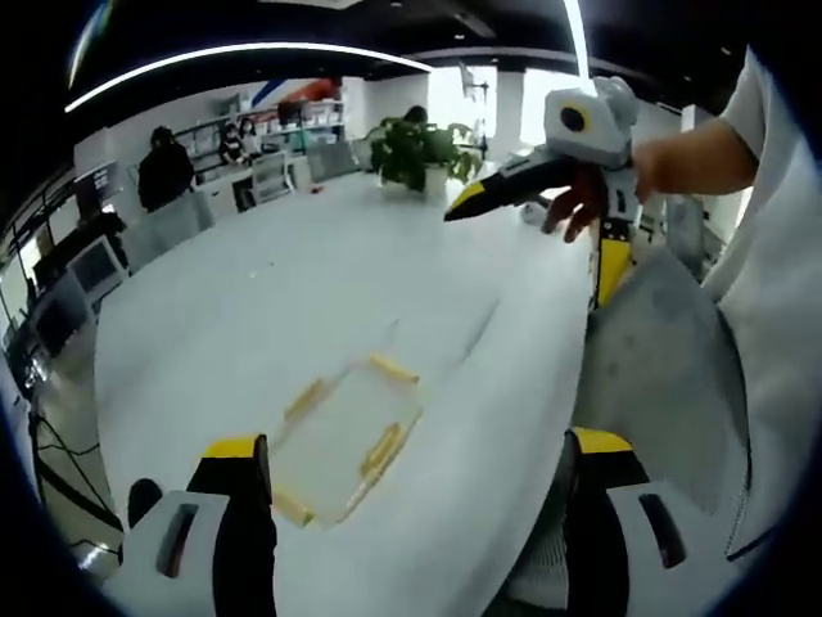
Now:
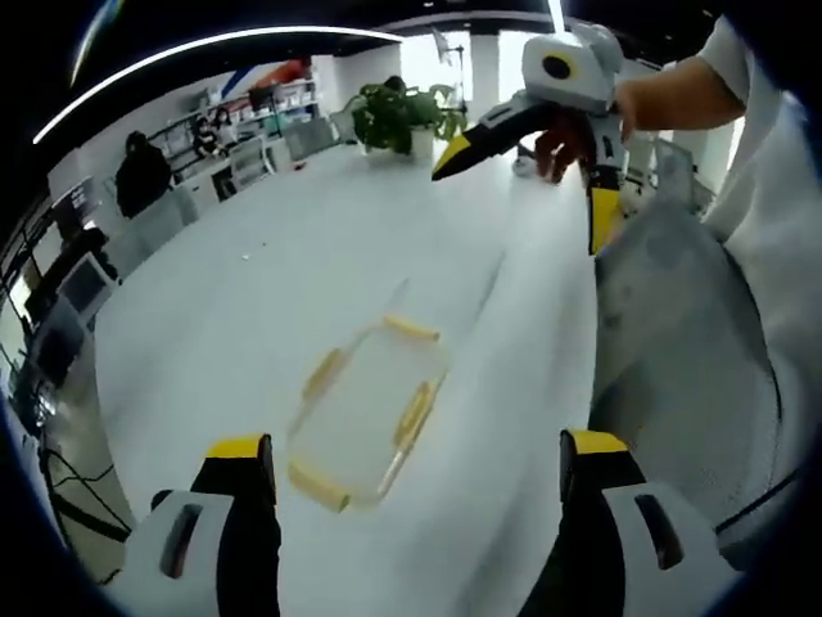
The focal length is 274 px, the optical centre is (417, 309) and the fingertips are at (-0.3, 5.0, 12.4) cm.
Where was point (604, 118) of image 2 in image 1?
[618, 172]
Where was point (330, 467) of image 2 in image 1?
[301, 486]
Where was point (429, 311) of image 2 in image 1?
[414, 353]
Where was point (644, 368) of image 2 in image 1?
[626, 424]
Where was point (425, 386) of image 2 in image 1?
[396, 426]
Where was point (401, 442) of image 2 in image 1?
[367, 474]
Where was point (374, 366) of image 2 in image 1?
[354, 400]
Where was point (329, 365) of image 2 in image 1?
[313, 393]
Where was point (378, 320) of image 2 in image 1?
[364, 357]
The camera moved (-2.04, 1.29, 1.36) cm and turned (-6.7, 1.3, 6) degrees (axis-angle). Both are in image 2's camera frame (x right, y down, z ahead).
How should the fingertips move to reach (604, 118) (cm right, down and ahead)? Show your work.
Match in image 1: (618, 172)
Lens distortion: too large to triangulate
Depth ≈ 14.3 cm
Right of the camera ≈ 15.4 cm
Down from the camera ≈ -15.7 cm
Offset = (right, down, depth) - fingertips = (15.4, -15.7, 14.3) - (-0.3, 5.0, 12.4) = (15.7, -20.7, 1.9) cm
Between the fingers? no
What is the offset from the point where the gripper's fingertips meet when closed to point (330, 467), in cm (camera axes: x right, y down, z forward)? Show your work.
Match in image 1: (301, 486)
Lens distortion: too large to triangulate
Depth ≈ 20.0 cm
Right of the camera ≈ -7.6 cm
Down from the camera ≈ 13.7 cm
Offset = (right, down, depth) - fingertips = (-7.6, 13.7, 20.0) - (-0.3, 5.0, 12.4) = (-7.3, 8.7, 7.6) cm
Between the fingers? no
